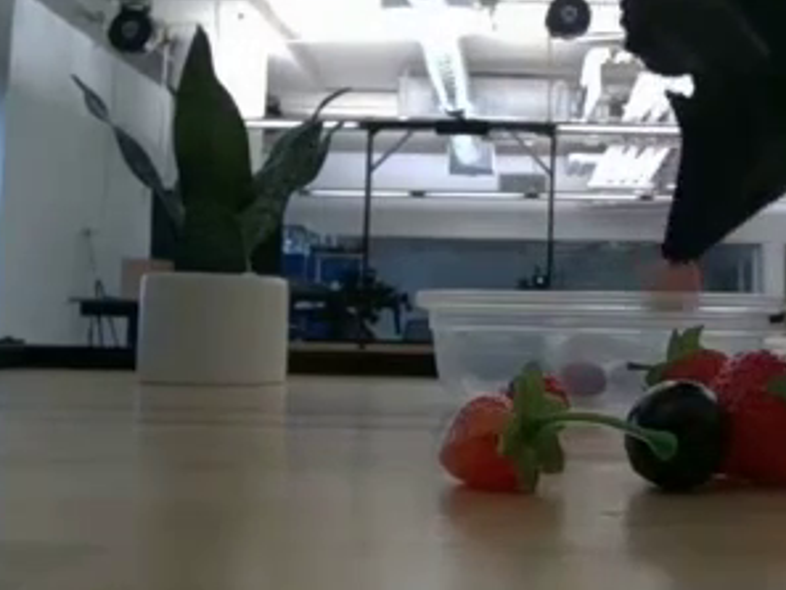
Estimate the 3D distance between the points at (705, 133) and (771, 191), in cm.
4.3
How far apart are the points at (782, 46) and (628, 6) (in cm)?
7.9
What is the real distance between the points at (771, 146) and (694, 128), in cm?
4.1
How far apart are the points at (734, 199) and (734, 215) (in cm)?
1.5
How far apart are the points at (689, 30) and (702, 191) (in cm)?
9.4
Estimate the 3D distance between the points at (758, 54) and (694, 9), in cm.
3.1
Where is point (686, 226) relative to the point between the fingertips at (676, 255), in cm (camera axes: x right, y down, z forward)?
0.3, -1.4, -1.0
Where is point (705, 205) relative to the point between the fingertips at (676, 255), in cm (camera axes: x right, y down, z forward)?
1.0, -2.4, -1.8
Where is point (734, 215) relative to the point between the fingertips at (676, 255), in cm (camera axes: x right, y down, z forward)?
2.6, -1.9, -1.2
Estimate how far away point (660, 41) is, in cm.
34.7
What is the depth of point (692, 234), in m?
0.42
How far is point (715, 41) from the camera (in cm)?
33.2
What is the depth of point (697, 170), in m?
0.41
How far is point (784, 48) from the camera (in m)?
0.39
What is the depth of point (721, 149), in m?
0.41
